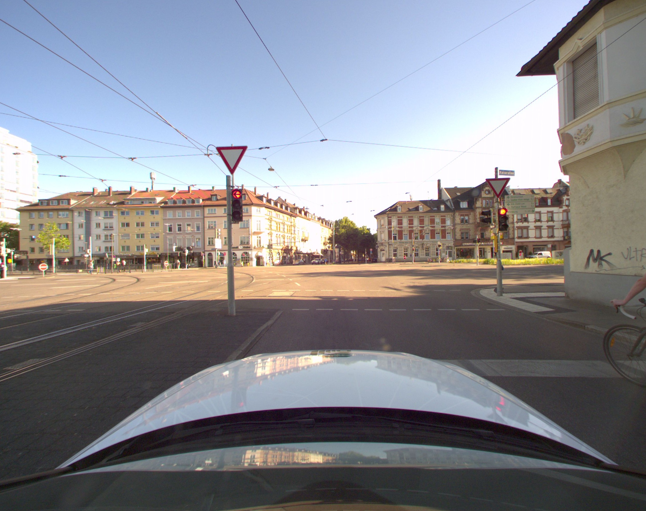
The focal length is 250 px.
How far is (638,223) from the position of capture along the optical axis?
5741 millimetres

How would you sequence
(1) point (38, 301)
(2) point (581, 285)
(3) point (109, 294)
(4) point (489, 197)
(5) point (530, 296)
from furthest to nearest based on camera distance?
1. (4) point (489, 197)
2. (3) point (109, 294)
3. (1) point (38, 301)
4. (5) point (530, 296)
5. (2) point (581, 285)

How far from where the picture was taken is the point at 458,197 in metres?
58.2

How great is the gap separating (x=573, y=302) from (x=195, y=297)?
12162mm

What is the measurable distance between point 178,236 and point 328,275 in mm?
53072

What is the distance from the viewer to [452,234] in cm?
5683

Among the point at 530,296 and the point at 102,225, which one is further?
the point at 102,225

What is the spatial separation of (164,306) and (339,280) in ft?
31.3

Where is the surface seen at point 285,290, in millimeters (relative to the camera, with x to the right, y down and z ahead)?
(-1608, 1489, 10661)

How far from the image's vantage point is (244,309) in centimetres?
690

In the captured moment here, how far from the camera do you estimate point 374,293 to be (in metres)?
9.97

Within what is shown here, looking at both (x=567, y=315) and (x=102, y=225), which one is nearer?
(x=567, y=315)

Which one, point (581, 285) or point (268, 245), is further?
point (268, 245)

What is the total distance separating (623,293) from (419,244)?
5730 centimetres

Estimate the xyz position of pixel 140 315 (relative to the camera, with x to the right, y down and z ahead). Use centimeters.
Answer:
(-468, 152, 649)

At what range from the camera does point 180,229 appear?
193ft

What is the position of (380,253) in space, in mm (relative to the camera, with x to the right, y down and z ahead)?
(13788, -362, 58997)

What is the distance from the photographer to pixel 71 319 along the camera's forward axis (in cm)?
613

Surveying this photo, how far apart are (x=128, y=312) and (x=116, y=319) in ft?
2.90

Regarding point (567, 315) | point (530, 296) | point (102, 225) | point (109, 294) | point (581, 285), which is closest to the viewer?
point (567, 315)

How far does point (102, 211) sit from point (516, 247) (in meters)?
96.6

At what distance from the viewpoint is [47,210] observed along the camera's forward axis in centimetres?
5962

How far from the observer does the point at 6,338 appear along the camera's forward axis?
15.6ft
